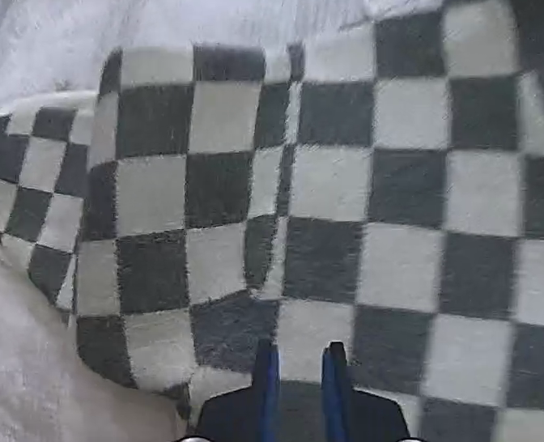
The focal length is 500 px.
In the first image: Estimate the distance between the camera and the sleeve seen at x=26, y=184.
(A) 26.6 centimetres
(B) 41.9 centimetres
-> (B)
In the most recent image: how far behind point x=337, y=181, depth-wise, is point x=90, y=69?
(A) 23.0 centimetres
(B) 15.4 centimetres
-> (B)
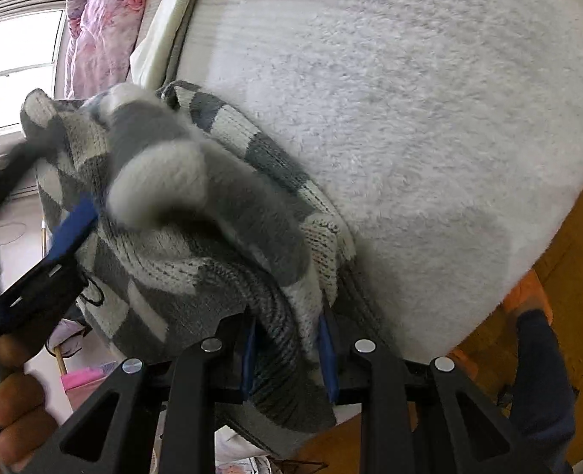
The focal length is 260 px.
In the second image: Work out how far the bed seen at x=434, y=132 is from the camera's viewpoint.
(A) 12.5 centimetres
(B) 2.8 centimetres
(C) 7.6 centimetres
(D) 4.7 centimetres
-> (A)
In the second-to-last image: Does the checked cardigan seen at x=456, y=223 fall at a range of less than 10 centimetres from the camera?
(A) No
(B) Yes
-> (A)
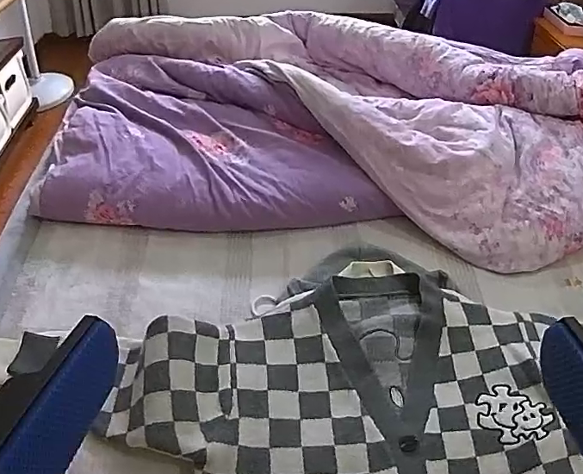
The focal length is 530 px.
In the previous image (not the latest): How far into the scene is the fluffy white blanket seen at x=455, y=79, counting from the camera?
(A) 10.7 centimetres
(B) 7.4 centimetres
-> (A)
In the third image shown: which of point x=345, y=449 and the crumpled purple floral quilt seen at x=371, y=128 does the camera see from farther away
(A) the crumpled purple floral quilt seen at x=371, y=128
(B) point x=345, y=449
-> (A)
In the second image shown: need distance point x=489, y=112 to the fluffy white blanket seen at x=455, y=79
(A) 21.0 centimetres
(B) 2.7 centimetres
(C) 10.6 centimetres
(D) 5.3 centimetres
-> (B)
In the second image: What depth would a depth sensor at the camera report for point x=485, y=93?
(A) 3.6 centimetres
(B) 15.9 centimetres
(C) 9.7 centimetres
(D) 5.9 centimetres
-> (C)
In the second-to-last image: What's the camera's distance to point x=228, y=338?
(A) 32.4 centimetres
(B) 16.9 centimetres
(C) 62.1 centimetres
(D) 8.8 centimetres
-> (D)
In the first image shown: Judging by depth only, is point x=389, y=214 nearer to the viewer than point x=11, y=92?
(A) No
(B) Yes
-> (B)
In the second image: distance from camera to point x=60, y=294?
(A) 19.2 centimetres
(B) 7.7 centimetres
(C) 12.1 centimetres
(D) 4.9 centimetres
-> (C)
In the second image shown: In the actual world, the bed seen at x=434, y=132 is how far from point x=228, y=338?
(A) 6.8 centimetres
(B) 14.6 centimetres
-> (B)
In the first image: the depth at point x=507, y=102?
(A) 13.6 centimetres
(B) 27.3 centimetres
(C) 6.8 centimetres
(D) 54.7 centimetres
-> (B)
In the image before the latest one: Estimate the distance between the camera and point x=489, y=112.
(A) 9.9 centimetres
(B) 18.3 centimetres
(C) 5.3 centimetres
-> (A)
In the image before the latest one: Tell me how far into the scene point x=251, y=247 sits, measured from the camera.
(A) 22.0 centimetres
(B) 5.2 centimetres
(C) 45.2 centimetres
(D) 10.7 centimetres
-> (D)
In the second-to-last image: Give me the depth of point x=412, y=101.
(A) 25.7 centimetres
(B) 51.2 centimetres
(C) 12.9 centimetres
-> (C)
